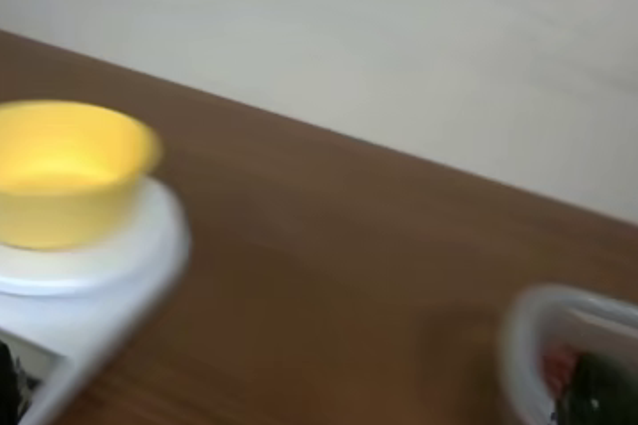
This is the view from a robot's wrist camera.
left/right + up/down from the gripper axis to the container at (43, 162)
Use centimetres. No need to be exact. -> 17 centimetres left and 9 centimetres down
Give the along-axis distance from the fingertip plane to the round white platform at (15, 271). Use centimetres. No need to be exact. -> 19 centimetres
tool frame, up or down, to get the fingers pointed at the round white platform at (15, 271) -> down
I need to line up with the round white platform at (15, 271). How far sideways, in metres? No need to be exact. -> 0.15 metres left
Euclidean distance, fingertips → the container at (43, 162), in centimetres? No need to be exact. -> 35 centimetres
